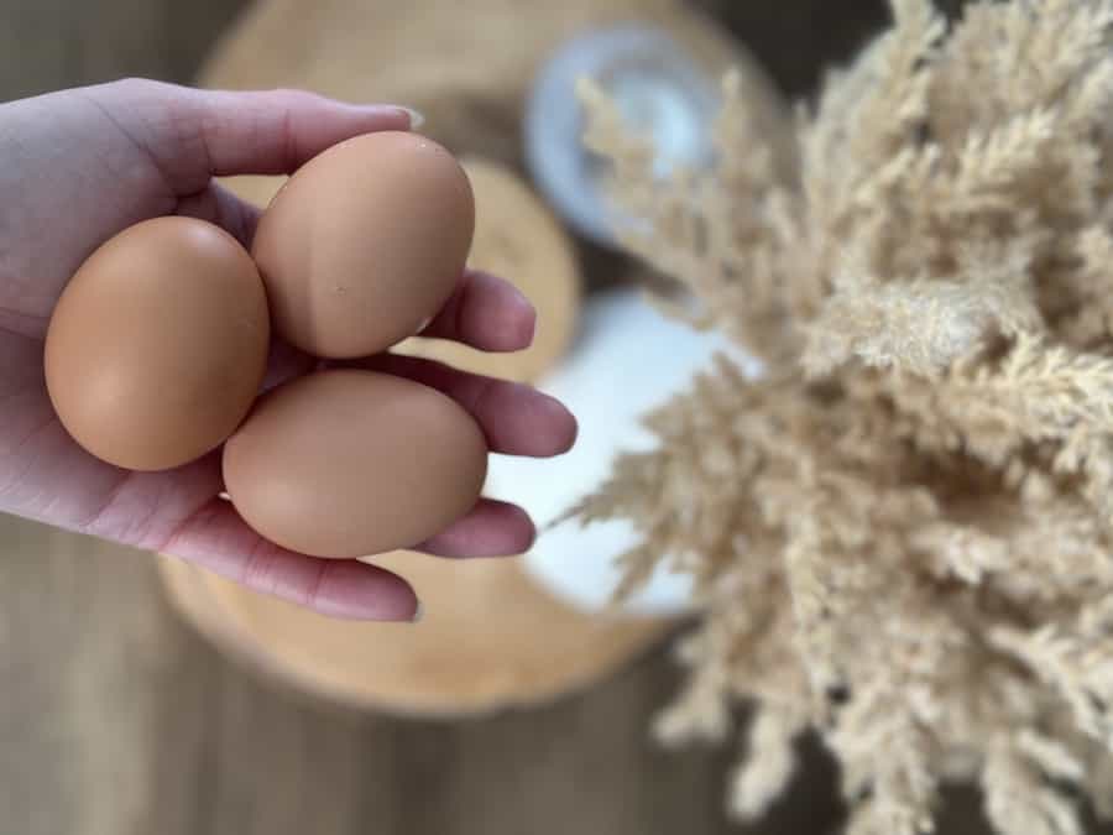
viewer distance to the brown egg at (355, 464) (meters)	0.34
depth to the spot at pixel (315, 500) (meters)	0.33
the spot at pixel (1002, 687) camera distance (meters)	0.38
